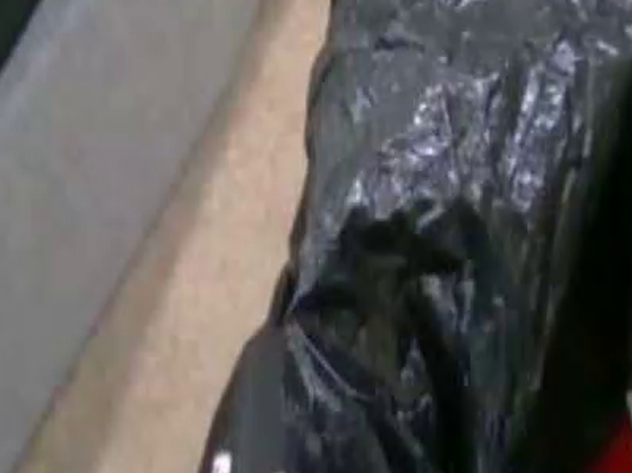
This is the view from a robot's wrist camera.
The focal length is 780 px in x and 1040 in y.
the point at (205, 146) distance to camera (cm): 68
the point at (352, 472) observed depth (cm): 10
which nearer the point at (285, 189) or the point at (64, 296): point at (64, 296)
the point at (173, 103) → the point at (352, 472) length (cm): 56
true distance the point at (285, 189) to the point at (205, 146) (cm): 9
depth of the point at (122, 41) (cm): 56
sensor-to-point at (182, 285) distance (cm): 61
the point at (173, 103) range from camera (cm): 63
